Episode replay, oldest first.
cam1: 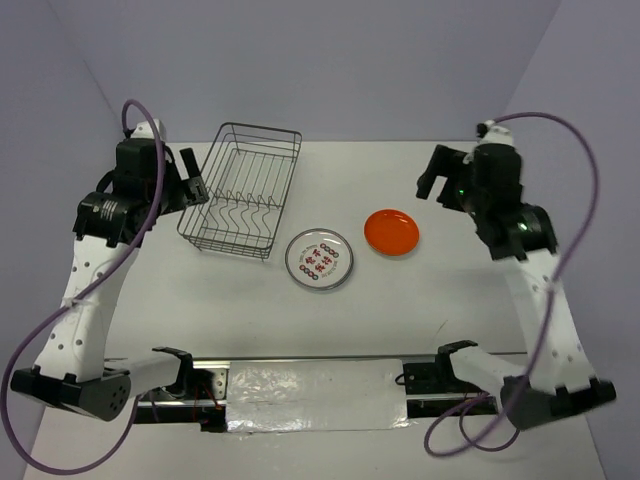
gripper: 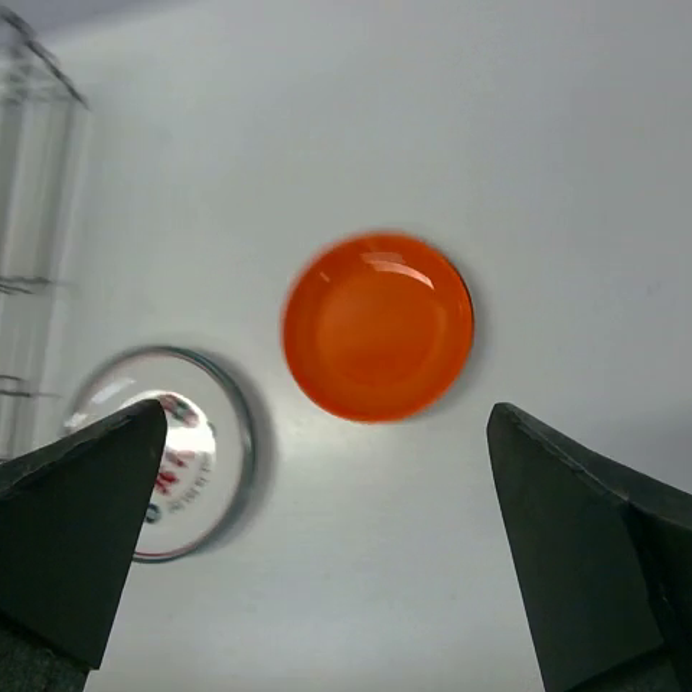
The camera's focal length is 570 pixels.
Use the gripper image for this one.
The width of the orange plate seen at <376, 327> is 15.4 cm.
